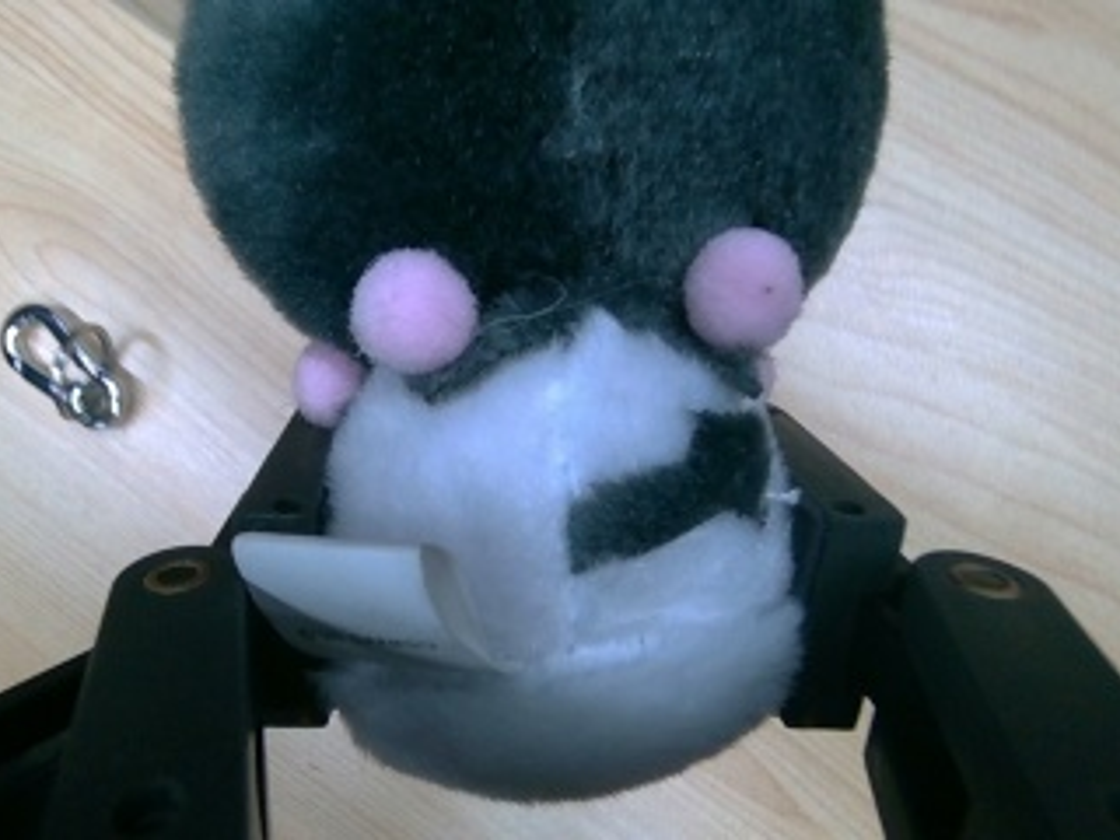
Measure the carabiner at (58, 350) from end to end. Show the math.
True size ≈ 4.7 cm
Edges: (14, 309), (125, 412)
Size in pixels = √((125 - 14)² + (412 - 309)²) = 151 px
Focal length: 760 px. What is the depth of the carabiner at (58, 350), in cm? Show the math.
Depth = focal length × true size / size in pixels = 760 × 4.7 / 151 = 23.7 cm
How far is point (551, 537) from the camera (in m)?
0.07
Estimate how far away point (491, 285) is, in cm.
7.2
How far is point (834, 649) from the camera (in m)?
0.08
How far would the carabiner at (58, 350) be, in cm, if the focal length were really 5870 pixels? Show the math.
Depth = focal length × true size / size in pixels = 5870 × 4.7 / 151 = 182.7 cm
